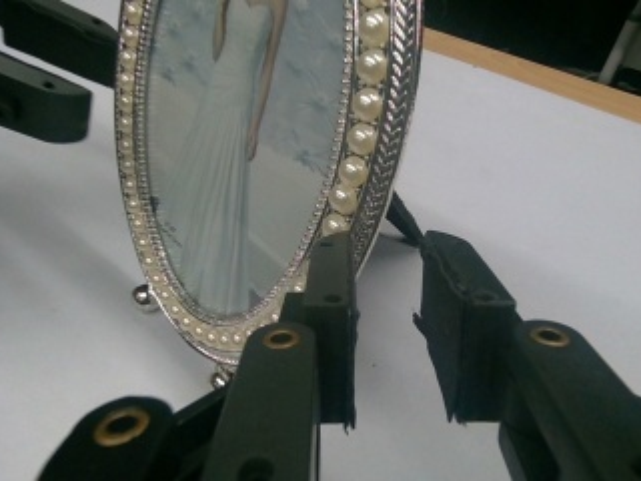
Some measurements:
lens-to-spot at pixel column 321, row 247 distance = 91 millimeters
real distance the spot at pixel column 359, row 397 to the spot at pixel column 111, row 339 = 105 millimeters
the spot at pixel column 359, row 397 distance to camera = 169 millimeters
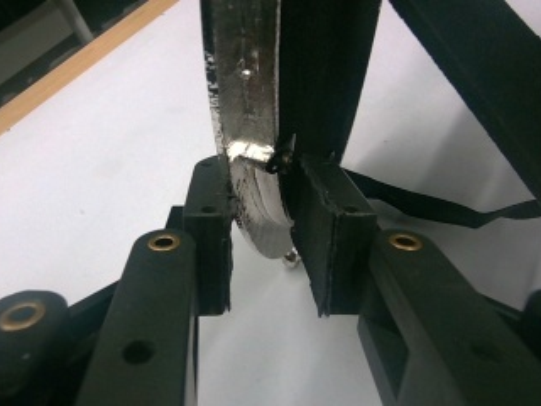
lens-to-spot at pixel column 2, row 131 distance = 323 millimeters
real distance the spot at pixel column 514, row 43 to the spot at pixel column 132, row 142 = 221 millimeters
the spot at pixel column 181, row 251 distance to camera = 72 millimeters
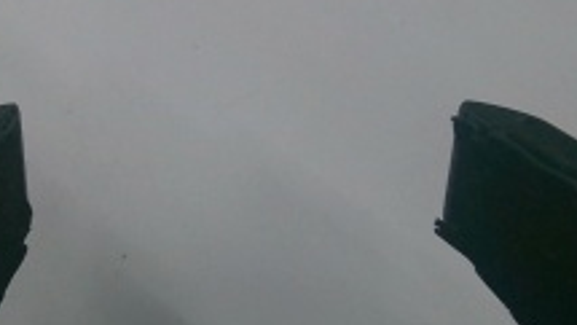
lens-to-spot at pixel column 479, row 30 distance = 244 millimeters
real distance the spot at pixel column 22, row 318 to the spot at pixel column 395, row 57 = 151 millimeters
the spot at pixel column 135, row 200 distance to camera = 145 millimeters
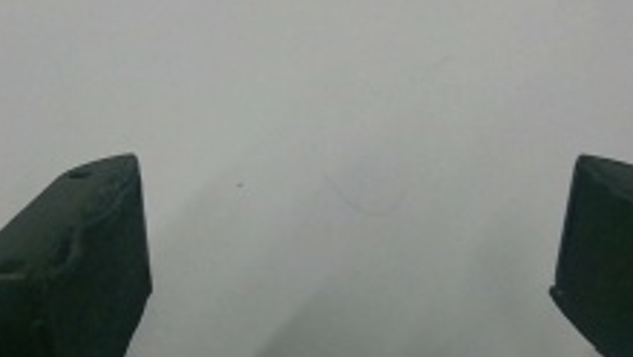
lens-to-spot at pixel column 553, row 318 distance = 123 millimeters
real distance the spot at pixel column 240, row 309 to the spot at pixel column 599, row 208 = 72 millimeters
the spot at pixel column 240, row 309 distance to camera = 128 millimeters
